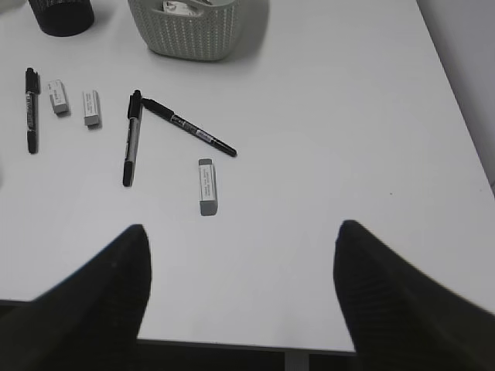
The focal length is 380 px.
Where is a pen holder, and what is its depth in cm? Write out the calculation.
Pixel: (205, 34)
Opposite edges: (138, 30), (240, 30)
Apparent span = 240 − 138 = 102 px
Actual span ≈ 13.2 cm
Distance from the camera = focal length × actual span / apparent span = 380 × 13.2 / 102 = 49.2 cm
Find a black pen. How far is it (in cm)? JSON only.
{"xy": [155, 107], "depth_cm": 46.1}
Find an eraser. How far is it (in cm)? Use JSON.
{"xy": [209, 204], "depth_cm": 38.2}
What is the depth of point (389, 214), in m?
0.393
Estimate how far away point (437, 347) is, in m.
0.064
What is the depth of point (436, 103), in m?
0.494
